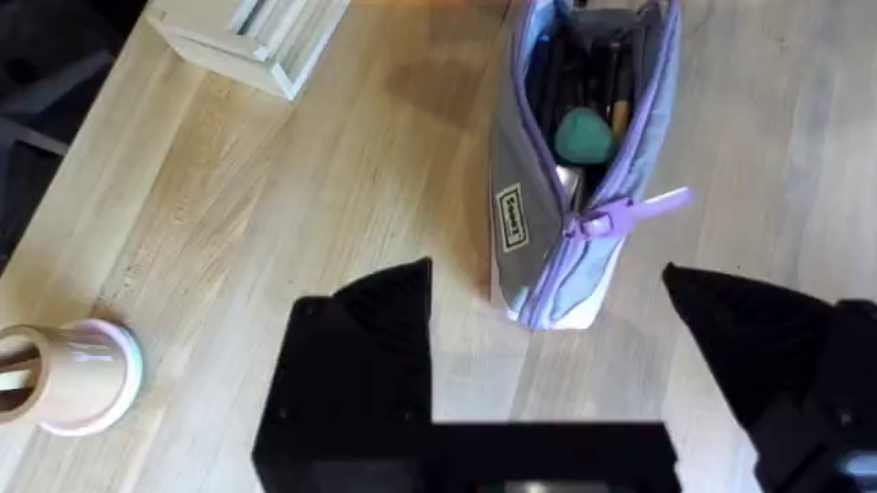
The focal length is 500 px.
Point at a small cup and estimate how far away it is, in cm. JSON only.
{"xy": [84, 358], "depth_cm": 32.5}
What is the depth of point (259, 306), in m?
0.37
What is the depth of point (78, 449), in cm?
35.7
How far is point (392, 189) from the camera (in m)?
0.39
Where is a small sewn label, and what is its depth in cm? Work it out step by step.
Location: (515, 238)
Opposite edges: (508, 186), (516, 248)
Size in the image = √((516 - 508)² + (248 - 186)²) = 63 px
Real size ≈ 4.0 cm
Depth = focal length × real size / size in the image = 500 × 4.0 / 63 = 31.7 cm
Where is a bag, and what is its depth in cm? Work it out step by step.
Location: (558, 237)
Opposite edges: (491, 164), (654, 164)
Size in the image = 654 - 491 = 163 px
Real size ≈ 10.0 cm
Depth = focal length × real size / size in the image = 500 × 10.0 / 163 = 30.7 cm
